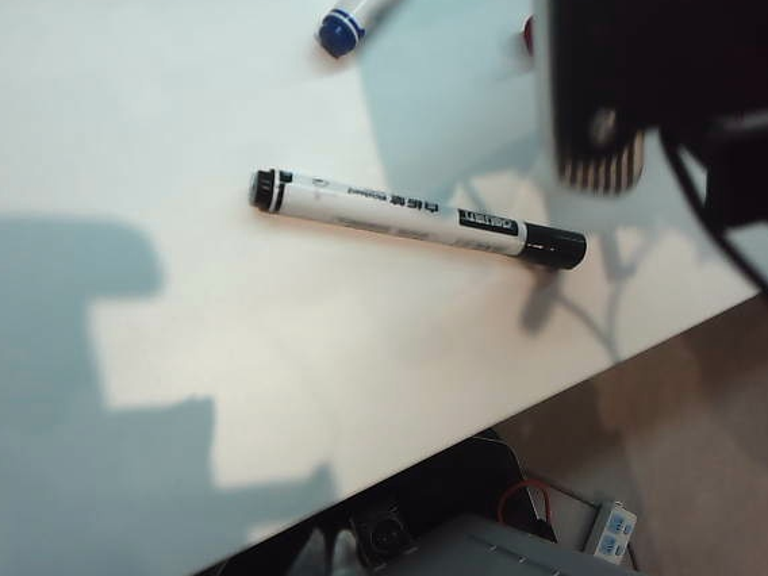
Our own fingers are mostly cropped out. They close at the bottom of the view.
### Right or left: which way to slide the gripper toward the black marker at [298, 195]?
left

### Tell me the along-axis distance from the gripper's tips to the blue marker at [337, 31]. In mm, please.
around 192 mm

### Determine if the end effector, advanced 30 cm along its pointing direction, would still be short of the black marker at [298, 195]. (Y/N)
N

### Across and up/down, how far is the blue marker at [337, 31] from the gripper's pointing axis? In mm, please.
12 mm to the left / 61 mm up

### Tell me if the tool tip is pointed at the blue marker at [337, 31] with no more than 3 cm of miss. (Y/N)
N

